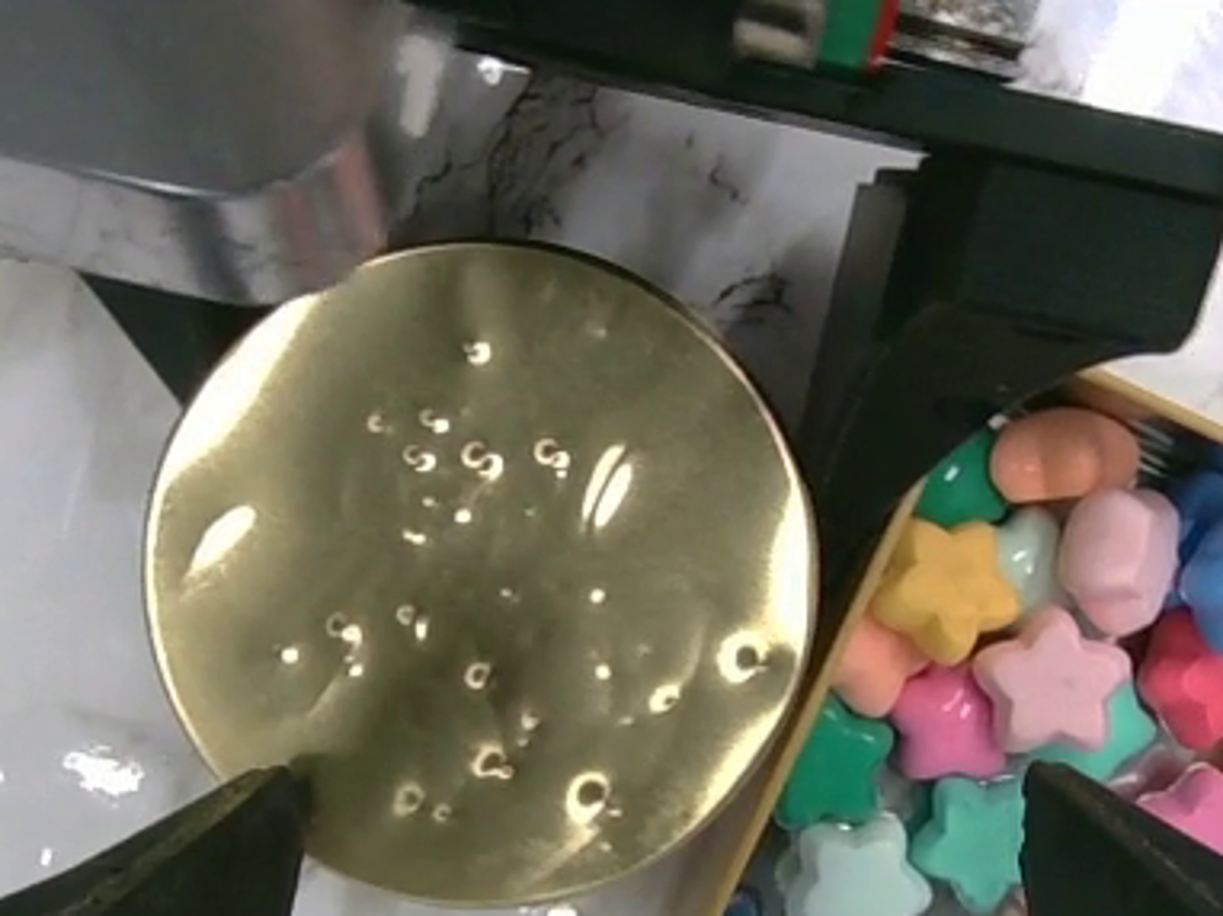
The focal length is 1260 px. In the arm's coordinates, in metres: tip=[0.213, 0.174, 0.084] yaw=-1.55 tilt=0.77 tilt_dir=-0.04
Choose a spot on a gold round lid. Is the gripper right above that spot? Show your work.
Gold round lid: at (485, 546)
Where the gripper would land: (651, 785)
Gap right in the picture ≈ -0.019 m
Gap up in the picture ≈ 0.030 m
Picture right, in the arm's axes = (cos(yaw), sin(yaw)) = (cos(-1.55), sin(-1.55)) = (0.021, -1.000)
Picture up, in the arm's axes = (-sin(yaw), cos(yaw)) = (1.000, 0.021)
Move = gap right × picture right + gap up × picture up = -0.019 × (0.021, -1.000) + 0.030 × (1.000, 0.021) = (0.030, 0.020) m
Goal = tip + move = (0.213, 0.174) + (0.030, 0.020) = (0.243, 0.194) m
Distance to move = √(0.030² + 0.020²) = 0.036 m
Lined up (within 0.02 m)? 0.036 ≥ 0.02, so no
